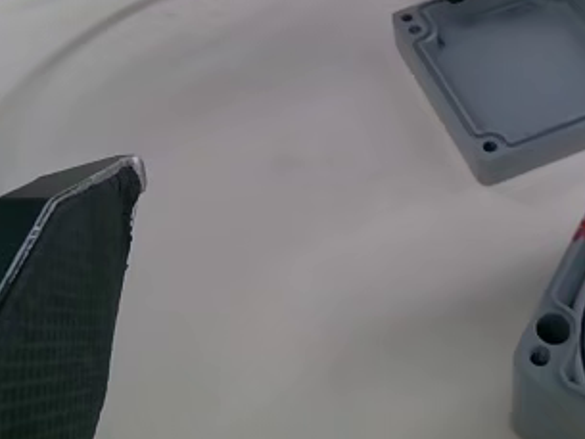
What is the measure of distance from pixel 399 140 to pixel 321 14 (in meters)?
0.075

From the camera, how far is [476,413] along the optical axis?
199 mm

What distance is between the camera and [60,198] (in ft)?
0.265

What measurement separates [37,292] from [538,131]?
0.625 feet

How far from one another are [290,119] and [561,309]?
13.6 cm

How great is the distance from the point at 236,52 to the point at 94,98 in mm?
58

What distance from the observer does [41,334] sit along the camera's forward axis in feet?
0.242

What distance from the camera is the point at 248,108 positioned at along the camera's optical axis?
0.277 meters

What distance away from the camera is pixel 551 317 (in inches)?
6.31

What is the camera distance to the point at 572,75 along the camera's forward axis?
0.813 feet

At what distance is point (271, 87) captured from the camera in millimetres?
280

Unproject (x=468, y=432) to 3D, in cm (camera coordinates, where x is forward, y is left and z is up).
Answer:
(19.7, -4.6, -5.4)

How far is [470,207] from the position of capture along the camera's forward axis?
0.768 feet

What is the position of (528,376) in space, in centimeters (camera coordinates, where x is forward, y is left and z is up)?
(15.7, -4.9, -3.3)

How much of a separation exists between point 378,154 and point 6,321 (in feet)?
0.641

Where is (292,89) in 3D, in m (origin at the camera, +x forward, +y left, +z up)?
(0.278, 0.000, 0.049)

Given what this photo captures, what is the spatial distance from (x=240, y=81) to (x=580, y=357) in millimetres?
172

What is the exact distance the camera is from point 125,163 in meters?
0.103
